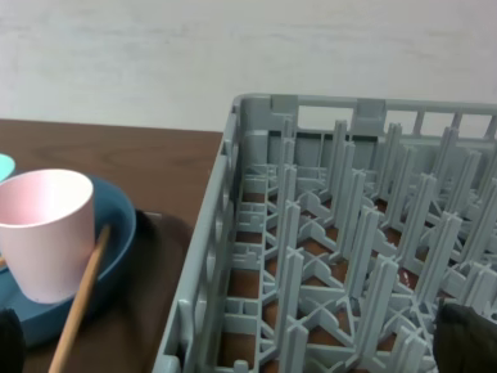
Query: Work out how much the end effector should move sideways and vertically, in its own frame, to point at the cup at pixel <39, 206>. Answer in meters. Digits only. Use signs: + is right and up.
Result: [-0.144, -0.076]
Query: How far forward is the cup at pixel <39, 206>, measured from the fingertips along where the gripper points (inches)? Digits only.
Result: 8.7
